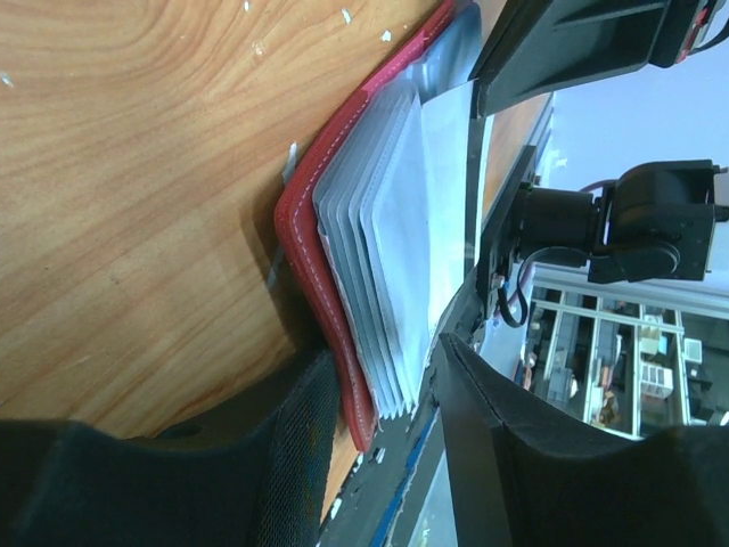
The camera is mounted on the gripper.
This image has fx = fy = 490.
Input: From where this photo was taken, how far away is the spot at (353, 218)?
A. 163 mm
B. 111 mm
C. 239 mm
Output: B. 111 mm
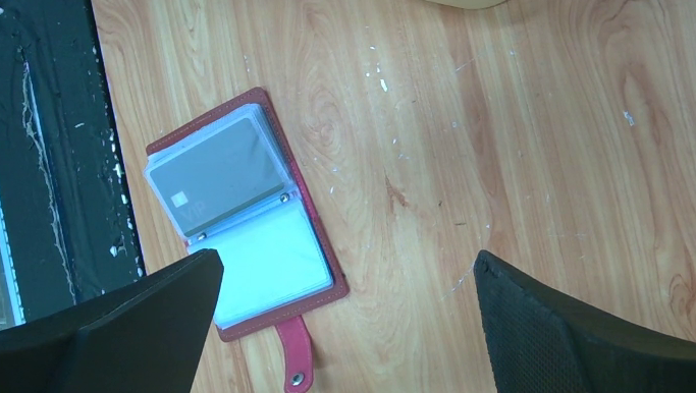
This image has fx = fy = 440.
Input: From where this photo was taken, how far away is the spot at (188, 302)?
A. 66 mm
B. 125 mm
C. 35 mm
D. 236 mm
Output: B. 125 mm
